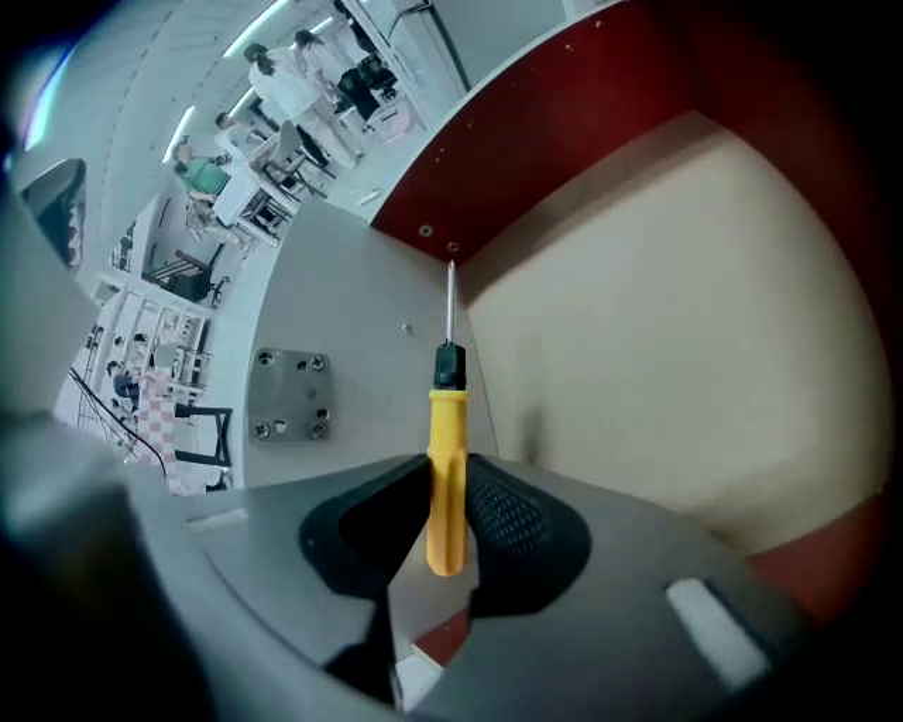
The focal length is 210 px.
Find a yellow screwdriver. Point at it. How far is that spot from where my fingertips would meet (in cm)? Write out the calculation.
Where the fingertips would meet: pixel (440, 458), depth ≈ 10.7 cm
Yellow screwdriver: pixel (446, 459), depth ≈ 10.1 cm
Ahead = object depth - fingertip depth = 10.1 - 10.7 = -0.6 cm
Right of the fingertips ≈ 0.4 cm
Down from the fingertips ≈ -0.2 cm
Total distance = √(ahead² + right² + down²) = √((-0.6)² + 0.4² + (-0.2)²) = 0.7 cm
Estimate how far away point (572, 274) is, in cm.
13.5
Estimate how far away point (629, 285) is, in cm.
10.9
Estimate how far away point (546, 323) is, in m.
0.145
